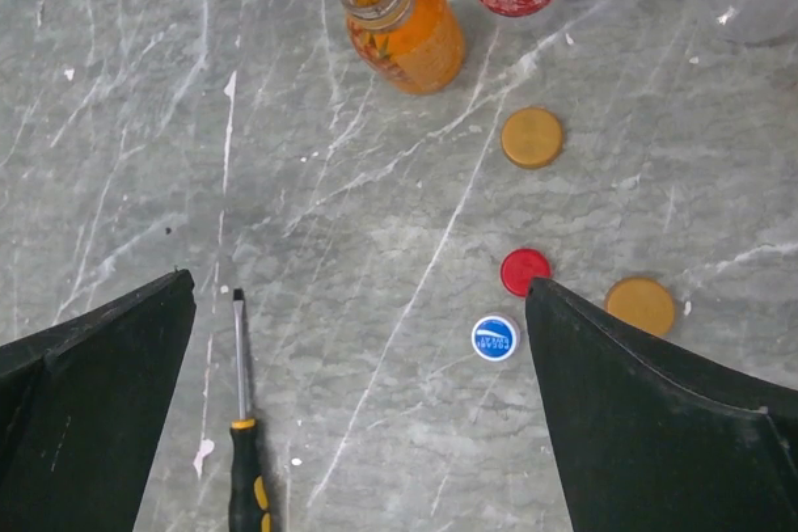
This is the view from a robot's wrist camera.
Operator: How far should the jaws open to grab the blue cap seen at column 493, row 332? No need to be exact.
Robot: That'd be about 3 cm.
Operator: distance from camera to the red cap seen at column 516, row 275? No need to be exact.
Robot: The camera is 37 cm from the red cap seen at column 516, row 275.
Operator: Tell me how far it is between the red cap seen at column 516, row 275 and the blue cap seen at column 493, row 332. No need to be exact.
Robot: About 4 cm apart.
